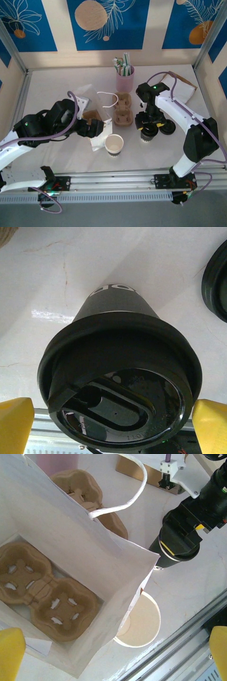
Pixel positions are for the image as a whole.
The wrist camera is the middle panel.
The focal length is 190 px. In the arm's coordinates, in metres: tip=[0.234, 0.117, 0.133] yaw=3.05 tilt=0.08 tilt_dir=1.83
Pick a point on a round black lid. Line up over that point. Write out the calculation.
Round black lid: pixel (119, 392)
Going straight down, the gripper lands at: (113, 406)
Error right in the picture: about 0.003 m
Error up in the picture: about 0.015 m
Picture right, in the arm's axes = (cos(yaw), sin(yaw)) = (cos(3.05), sin(3.05)) = (-0.996, 0.091)
Picture up, in the arm's axes = (-sin(yaw), cos(yaw)) = (-0.091, -0.996)
Move = error right * picture right + error up * picture up = 0.003 * (-0.996, 0.091) + 0.015 * (-0.091, -0.996) = (-0.004, -0.015) m
Goal = tip + move = (0.234, 0.117) + (-0.004, -0.015) = (0.230, 0.102) m
Length of the move = sqrt((-0.004)^2 + (-0.015)^2) = 0.016 m
Already lined up (within 0.02 m)? 0.016 < 0.02, so yes
